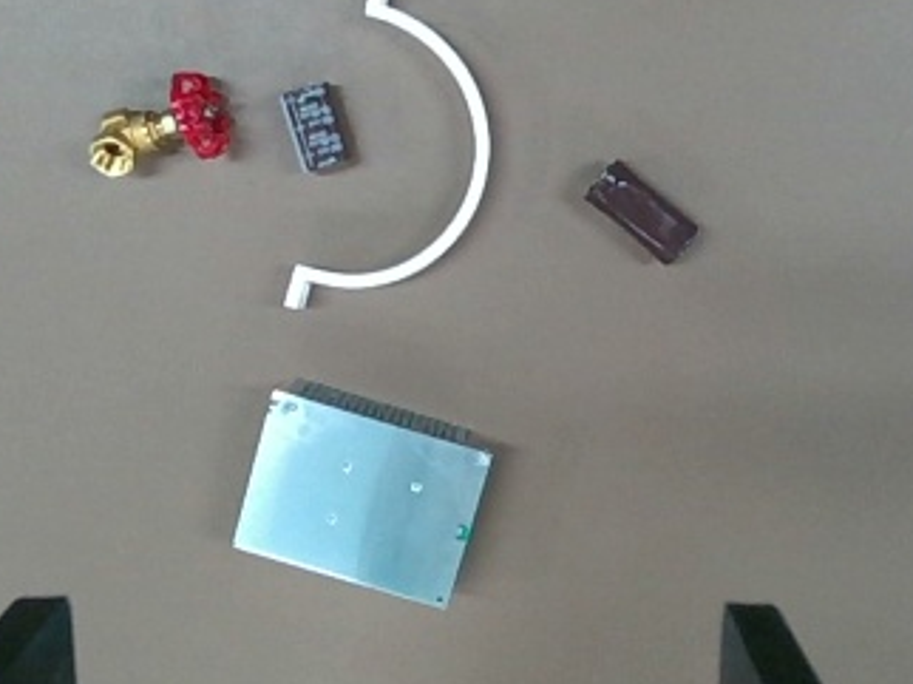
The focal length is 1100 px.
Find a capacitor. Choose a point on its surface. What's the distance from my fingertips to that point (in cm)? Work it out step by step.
Where the fingertips would meet: at (396, 663), depth ≈ 16.4 cm
Capacitor: at (633, 217), depth ≈ 62.1 cm
Ahead = object depth - fingertip depth = 62.1 - 16.4 = 45.7 cm
Right of the fingertips ≈ 10.5 cm
Down from the fingertips ≈ -7.9 cm
Total distance = sqrt(ahead^2 + right^2 + down^2) = sqrt(45.7^2 + 10.5^2 + (-7.9)^2) = 47.6 cm
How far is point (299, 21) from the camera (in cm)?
63.7
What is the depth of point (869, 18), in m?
0.622
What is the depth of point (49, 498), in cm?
67.8
